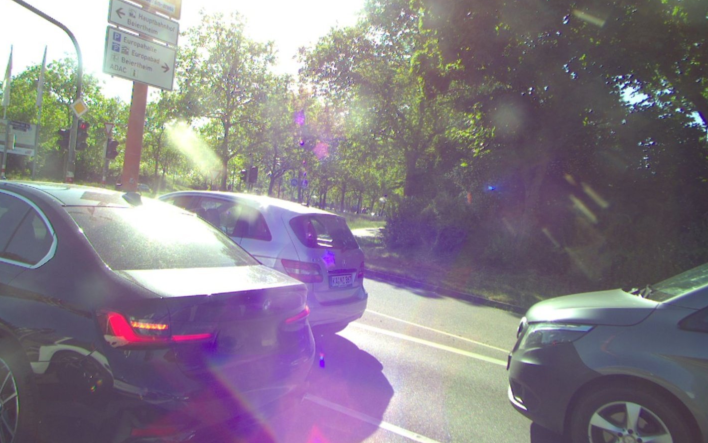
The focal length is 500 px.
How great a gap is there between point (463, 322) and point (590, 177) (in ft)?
32.4

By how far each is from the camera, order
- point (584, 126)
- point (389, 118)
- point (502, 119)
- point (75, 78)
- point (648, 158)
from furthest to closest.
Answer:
1. point (75, 78)
2. point (389, 118)
3. point (648, 158)
4. point (502, 119)
5. point (584, 126)

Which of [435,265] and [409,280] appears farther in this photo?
[435,265]

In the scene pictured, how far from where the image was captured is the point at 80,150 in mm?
12912

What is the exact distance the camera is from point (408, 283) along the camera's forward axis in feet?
42.4

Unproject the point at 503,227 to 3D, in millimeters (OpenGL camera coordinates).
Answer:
(4681, -187, -16208)

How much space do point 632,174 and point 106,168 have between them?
72986 mm

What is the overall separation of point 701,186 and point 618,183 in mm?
2004

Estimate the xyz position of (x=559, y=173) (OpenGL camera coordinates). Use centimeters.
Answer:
(633, 146, -1611)

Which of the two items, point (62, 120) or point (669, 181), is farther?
point (62, 120)

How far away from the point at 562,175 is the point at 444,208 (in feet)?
12.2

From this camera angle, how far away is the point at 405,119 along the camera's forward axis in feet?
108

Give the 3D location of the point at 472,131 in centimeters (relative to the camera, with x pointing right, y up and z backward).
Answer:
(349, 257, -1506)

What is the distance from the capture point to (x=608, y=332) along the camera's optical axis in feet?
12.0

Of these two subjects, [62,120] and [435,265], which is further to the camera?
[62,120]

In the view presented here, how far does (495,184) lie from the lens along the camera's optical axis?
686 inches

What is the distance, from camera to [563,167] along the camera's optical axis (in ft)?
52.5

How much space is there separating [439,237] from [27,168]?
69598mm

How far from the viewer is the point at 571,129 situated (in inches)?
475

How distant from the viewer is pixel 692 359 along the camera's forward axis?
10.9 ft

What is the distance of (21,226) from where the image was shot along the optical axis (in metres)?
2.69

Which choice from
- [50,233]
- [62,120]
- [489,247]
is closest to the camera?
[50,233]

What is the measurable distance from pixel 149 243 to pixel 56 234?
49 centimetres
